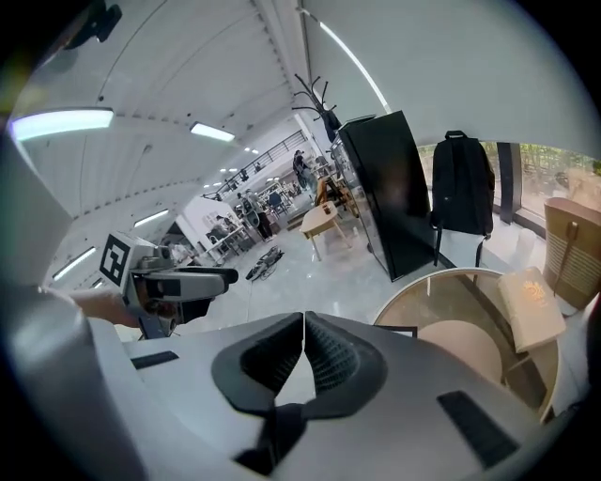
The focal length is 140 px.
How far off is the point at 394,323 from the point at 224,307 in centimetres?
254.1

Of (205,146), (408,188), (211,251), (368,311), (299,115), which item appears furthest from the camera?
(211,251)

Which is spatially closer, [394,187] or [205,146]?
[394,187]

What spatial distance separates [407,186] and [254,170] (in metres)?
4.591

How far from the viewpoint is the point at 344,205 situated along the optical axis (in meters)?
2.989

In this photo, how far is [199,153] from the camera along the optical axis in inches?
110.54

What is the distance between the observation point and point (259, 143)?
3774 mm

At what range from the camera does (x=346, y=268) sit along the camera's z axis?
1.470 metres

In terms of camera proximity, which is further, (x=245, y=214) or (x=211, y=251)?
(x=211, y=251)

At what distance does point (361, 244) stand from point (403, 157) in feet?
3.817

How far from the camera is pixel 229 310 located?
201.3 cm

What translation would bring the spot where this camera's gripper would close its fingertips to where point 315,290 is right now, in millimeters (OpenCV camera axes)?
(132, 450, 1337)

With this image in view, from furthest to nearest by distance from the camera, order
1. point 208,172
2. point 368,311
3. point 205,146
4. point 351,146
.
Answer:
point 208,172 → point 205,146 → point 368,311 → point 351,146

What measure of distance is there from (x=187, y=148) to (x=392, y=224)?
402.7 cm

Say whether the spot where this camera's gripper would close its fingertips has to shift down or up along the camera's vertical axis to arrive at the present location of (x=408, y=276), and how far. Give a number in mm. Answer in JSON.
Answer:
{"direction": "down", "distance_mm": 213}

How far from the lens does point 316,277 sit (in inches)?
63.59

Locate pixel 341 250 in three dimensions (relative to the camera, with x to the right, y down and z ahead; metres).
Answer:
(0.494, 0.100, 1.803)

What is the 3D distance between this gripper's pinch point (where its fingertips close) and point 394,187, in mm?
885

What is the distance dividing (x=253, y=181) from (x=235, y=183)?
0.622 meters

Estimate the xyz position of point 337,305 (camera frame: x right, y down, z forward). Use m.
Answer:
(0.291, 0.533, 1.129)

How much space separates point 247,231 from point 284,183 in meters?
2.017

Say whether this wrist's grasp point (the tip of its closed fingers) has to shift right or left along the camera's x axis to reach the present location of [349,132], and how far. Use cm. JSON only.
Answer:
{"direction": "right", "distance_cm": 24.5}

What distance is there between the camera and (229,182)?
428.0cm

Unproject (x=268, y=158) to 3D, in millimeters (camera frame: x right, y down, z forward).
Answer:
(-1103, -2661, 4046)

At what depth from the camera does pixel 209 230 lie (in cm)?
462.8

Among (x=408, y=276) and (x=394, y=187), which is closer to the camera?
(x=394, y=187)

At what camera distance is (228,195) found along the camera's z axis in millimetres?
4479
